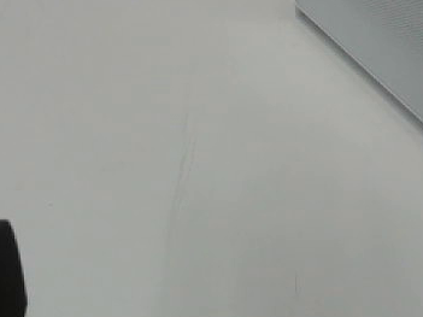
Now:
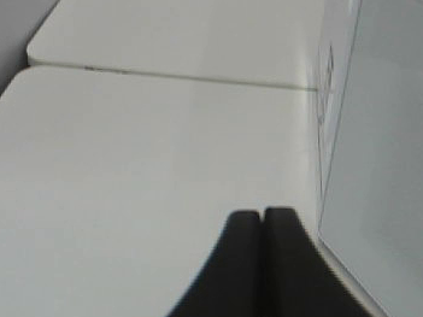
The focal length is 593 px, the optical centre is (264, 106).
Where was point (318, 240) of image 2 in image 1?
[296, 10]
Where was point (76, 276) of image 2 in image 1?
[74, 48]
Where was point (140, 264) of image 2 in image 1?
[132, 37]
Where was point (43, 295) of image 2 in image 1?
[46, 63]
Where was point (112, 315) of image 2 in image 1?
[111, 76]
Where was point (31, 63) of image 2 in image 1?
out of view
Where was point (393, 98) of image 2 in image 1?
out of view
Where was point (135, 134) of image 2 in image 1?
out of view
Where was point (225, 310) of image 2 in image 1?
on the gripper
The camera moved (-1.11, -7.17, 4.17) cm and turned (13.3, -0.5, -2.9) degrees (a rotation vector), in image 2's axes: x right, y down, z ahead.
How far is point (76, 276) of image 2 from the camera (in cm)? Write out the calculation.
In image 1: (74, 48)
Lens distortion: small
With the camera's turn undone = (74, 48) rotated by (-13.3, 0.5, 2.9) degrees = (79, 177)
Parallax in y = 177 − 276 = -99 px
Pixels from centre = 177 − 106 = 71 px
Depth = (focal length × move down − pixels from centre × move ahead) ÷ parallax = (593 × (-7.17) − 71 × 4.17) ÷ (-99) = (-4251.81 − 296.07) ÷ (-99) = -4547.88 ÷ (-99) = 45.9 cm
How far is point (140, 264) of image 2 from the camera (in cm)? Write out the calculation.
In image 1: (132, 37)
Lens distortion: small
With the camera's turn undone = (132, 37) rotated by (-13.3, 0.5, 2.9) degrees = (138, 169)
Parallax in y = 169 − 264 = -95 px
Pixels from centre = 169 − 106 = 63 px
Depth = (focal length × move down − pixels from centre × move ahead) ÷ parallax = (593 × (-7.17) − 63 × 4.17) ÷ (-95) = (-4251.81 − 262.71) ÷ (-95) = -4514.52 ÷ (-95) = 47.5 cm
